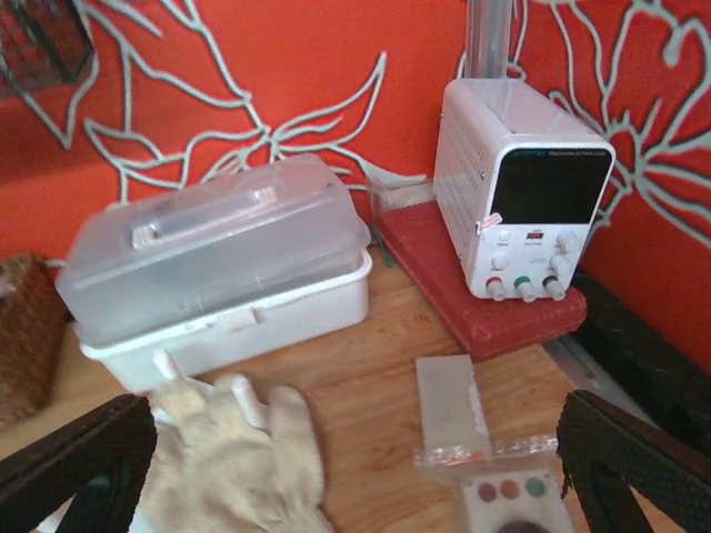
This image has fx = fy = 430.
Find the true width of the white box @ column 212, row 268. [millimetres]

181 millimetres

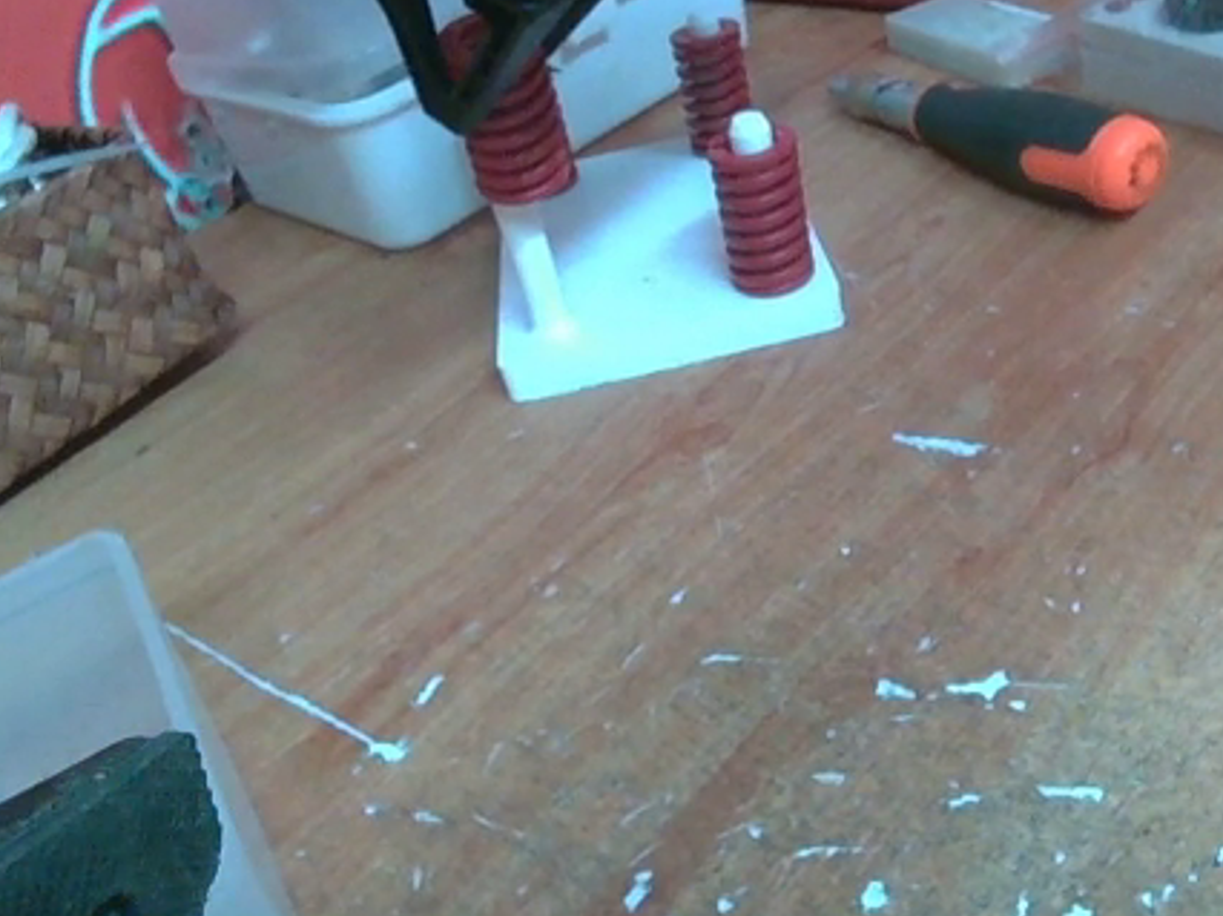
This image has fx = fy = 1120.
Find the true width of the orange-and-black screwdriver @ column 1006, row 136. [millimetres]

36 millimetres

